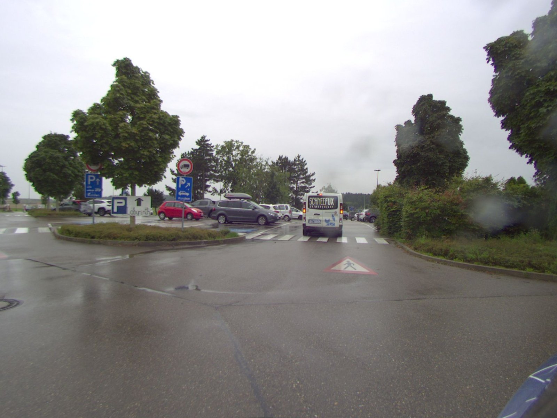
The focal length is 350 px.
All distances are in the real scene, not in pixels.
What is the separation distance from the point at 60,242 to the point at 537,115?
1399cm

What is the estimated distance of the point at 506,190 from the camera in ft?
42.6

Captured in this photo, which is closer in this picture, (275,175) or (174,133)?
(174,133)

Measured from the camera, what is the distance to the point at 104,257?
28.3 ft

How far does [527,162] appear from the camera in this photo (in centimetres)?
822

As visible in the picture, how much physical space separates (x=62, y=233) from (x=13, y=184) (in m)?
64.7

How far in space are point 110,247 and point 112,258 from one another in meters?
1.99

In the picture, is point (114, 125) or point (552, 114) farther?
point (114, 125)

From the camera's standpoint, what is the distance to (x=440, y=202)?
12204 millimetres

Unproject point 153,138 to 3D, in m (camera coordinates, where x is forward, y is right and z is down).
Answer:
(11.94, -4.40, -2.37)

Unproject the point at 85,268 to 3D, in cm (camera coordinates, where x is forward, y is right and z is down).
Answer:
(734, -421, 124)

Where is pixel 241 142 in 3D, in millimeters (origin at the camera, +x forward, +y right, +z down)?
(67121, -7341, -12582)

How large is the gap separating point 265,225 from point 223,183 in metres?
49.5

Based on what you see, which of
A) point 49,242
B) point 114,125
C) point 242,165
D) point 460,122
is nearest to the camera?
point 49,242

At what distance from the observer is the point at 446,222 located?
12193mm

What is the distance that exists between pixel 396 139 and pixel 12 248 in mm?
18173

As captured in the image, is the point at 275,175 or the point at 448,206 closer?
the point at 448,206

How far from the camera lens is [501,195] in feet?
43.6

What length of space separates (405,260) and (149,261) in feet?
21.3

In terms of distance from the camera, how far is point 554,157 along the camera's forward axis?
26.4ft

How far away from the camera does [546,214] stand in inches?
515

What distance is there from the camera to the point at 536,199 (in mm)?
13169

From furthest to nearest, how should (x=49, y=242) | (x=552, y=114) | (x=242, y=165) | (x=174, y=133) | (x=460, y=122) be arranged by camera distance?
(x=242, y=165) → (x=460, y=122) → (x=174, y=133) → (x=49, y=242) → (x=552, y=114)
